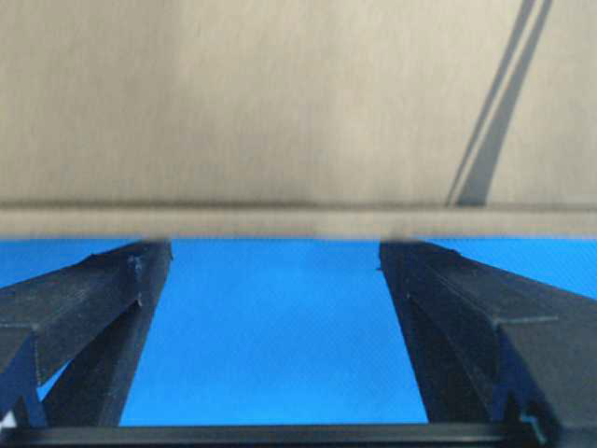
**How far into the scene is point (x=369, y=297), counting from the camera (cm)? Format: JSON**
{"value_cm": 18.9}

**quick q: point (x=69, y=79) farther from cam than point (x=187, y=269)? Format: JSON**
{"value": false}

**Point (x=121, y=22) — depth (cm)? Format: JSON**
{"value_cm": 10.7}

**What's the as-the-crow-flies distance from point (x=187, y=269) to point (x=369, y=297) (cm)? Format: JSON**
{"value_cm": 5.9}

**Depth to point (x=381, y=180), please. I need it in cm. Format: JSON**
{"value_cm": 10.7}

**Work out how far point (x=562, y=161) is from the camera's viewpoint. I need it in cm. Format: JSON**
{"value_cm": 10.7}

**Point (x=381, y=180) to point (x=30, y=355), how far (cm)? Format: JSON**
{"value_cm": 6.5}

